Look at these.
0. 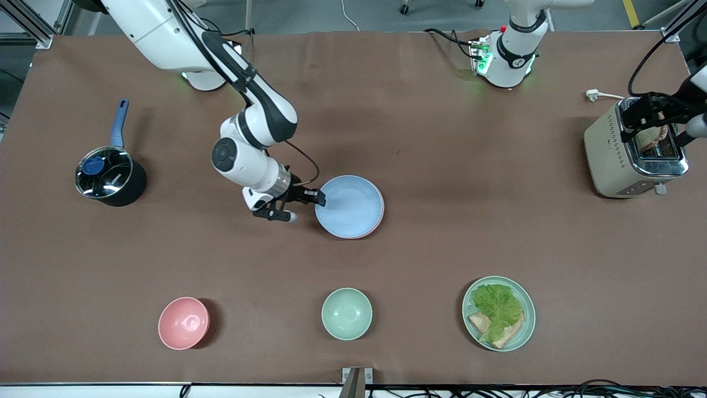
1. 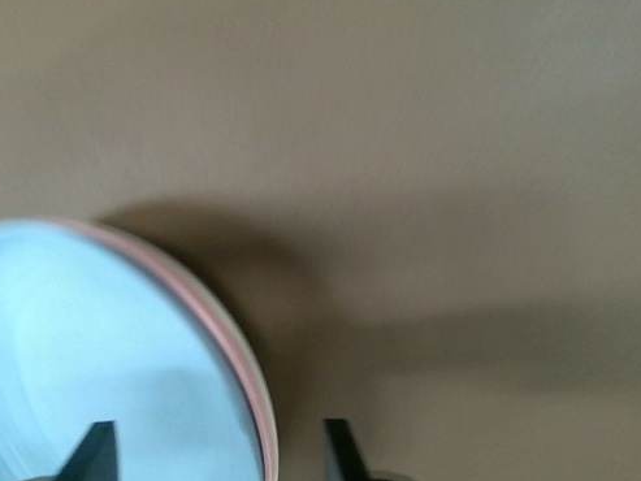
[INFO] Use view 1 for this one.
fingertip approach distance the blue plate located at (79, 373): 73mm
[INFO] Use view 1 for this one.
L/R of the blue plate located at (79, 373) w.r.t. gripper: left
